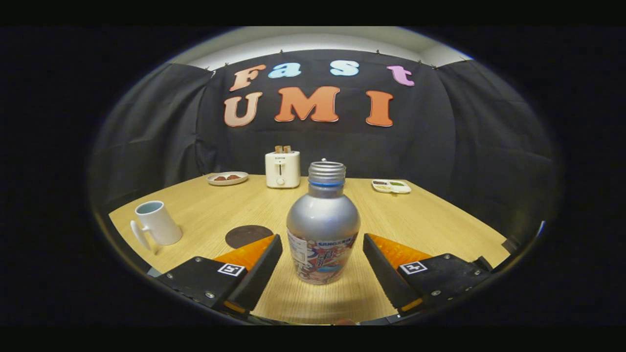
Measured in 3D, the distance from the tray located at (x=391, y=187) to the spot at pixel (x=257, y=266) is sixty-three centimetres.
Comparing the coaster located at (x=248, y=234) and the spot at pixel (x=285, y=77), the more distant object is the spot at pixel (x=285, y=77).
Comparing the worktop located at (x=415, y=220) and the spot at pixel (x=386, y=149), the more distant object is the spot at pixel (x=386, y=149).
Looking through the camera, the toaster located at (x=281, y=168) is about sixty-two centimetres away.
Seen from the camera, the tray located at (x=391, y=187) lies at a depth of sixty centimetres.
